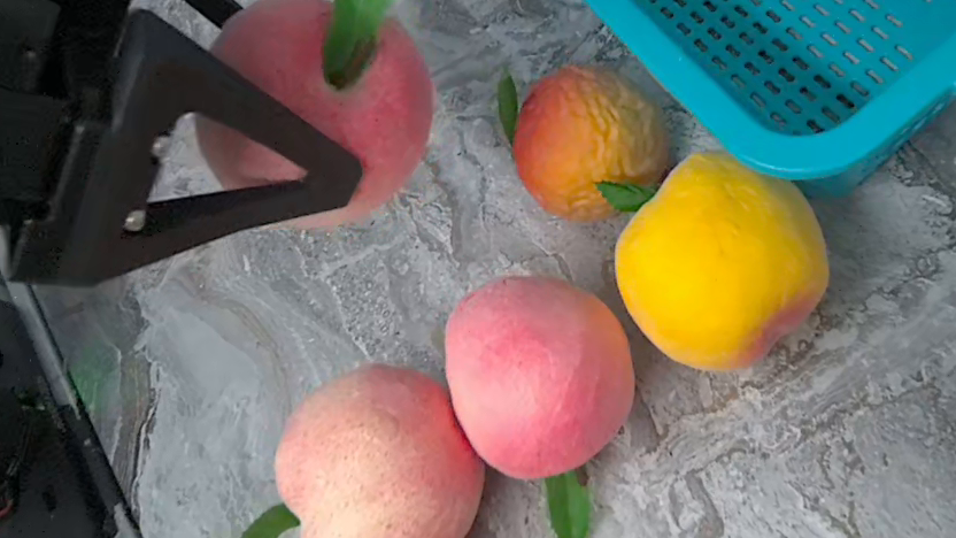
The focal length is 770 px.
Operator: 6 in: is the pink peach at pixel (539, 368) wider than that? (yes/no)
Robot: no
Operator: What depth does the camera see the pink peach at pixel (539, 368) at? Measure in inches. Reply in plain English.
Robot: The camera is separated from the pink peach at pixel (539, 368) by 11.0 in.
